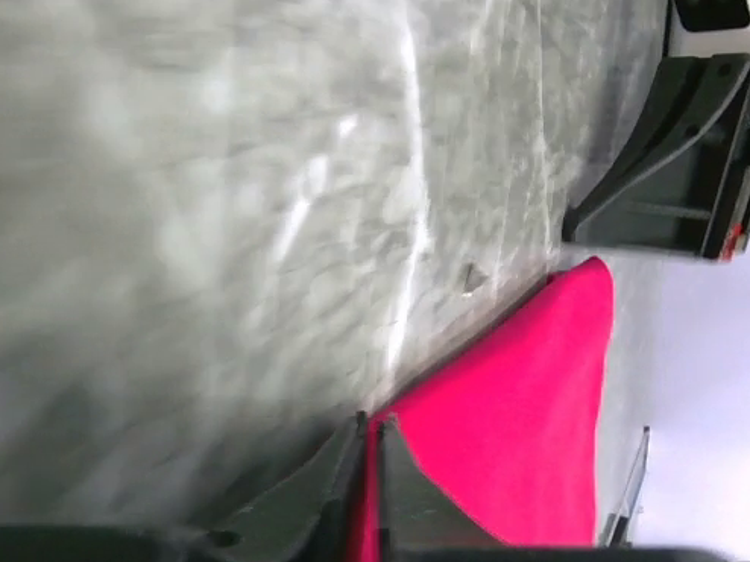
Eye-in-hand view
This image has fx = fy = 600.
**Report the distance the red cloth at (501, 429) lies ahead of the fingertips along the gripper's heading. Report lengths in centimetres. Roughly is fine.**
4 cm

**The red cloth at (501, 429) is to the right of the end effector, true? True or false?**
true

